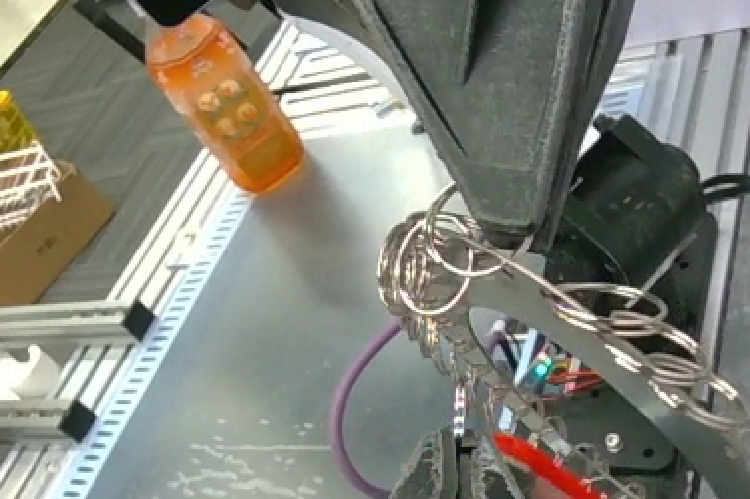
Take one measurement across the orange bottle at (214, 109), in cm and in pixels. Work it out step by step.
Physical size: about 7.6 cm
Opposite edges: (189, 127), (260, 79)
Size in pixels = sqrt((260 - 189)^2 + (127 - 79)^2) = 86 px
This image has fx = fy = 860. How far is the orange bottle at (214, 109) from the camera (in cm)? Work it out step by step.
Distance = focal length * physical size / size in pixels = 860 * 7.6 / 86 = 76.0 cm
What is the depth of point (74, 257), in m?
2.58
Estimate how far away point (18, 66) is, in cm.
385.6
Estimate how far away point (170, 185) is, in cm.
258.0
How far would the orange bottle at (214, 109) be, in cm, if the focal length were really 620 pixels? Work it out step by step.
Distance = focal length * physical size / size in pixels = 620 * 7.6 / 86 = 54.8 cm
